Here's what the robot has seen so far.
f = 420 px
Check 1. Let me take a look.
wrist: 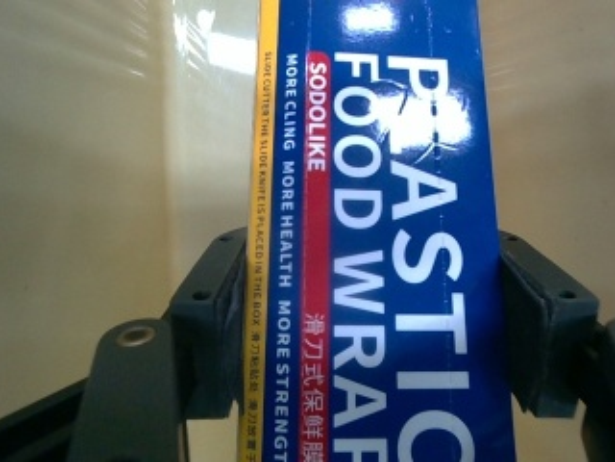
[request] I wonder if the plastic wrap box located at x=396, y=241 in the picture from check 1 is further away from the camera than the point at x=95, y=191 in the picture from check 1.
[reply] No.
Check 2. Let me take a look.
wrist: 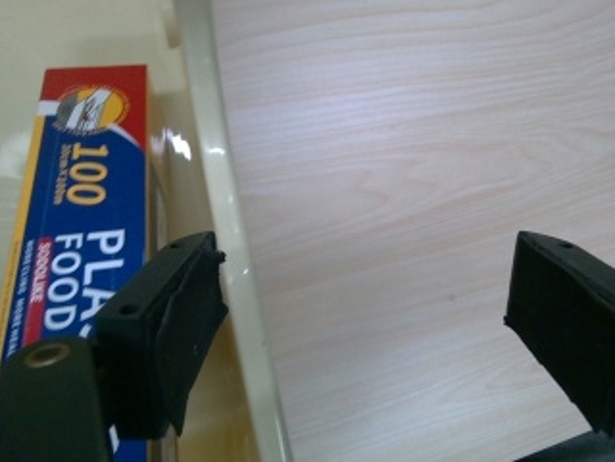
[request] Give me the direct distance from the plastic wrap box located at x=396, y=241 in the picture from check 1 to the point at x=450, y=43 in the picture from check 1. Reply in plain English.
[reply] Approximately 2.0 inches.
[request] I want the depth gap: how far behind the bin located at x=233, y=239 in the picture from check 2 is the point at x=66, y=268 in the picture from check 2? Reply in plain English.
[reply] by 0.8 inches
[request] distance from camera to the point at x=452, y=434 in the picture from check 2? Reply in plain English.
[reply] I'd estimate 13.0 inches.
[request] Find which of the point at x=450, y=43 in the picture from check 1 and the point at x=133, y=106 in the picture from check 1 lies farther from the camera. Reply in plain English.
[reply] My answer is the point at x=133, y=106 in the picture from check 1.
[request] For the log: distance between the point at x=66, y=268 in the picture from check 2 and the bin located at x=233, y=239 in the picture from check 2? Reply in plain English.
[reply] I'd say 2.8 inches.
